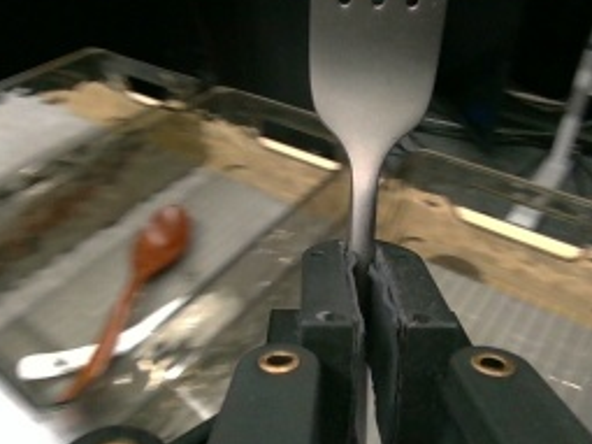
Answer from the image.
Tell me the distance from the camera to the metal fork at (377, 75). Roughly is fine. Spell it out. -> Nine centimetres.
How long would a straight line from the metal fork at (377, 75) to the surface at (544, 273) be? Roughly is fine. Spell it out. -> Twenty-seven centimetres.
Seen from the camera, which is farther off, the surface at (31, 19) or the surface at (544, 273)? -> The surface at (31, 19).
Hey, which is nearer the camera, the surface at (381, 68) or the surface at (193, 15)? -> The surface at (381, 68).
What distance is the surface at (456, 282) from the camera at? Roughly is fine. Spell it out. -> Thirty-four centimetres.
